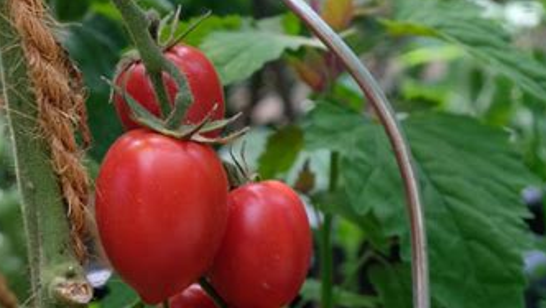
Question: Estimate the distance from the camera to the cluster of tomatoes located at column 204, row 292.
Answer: 77.1 cm

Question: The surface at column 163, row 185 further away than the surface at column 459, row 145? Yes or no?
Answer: No

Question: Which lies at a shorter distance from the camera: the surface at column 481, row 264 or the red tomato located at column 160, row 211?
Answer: The red tomato located at column 160, row 211

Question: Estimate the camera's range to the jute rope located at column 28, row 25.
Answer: 70.5 cm

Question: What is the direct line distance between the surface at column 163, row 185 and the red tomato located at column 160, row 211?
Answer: 0.9 cm

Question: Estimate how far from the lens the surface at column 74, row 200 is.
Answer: 71.6 cm

